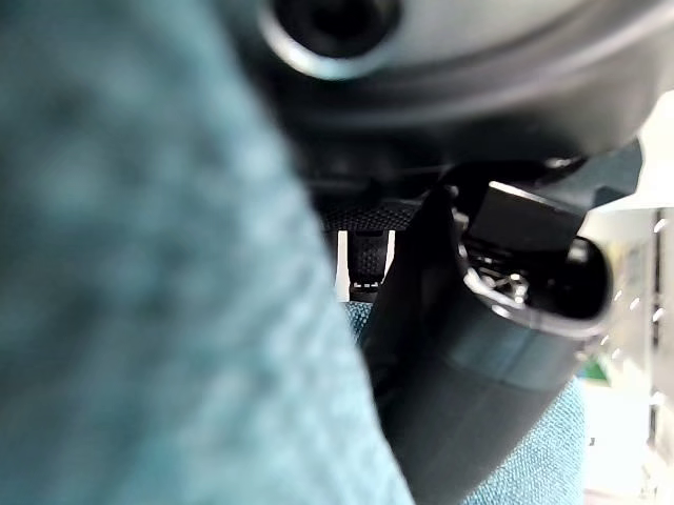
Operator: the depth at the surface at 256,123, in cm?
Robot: 4.6 cm
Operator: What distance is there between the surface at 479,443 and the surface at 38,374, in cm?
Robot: 7.4 cm
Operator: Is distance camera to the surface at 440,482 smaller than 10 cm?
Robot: yep
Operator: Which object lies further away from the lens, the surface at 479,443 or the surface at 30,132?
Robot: the surface at 479,443
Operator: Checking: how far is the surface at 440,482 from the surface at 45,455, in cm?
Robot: 7.4 cm
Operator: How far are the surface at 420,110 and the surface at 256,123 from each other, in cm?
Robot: 2.5 cm
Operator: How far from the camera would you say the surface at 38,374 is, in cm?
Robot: 3.7 cm
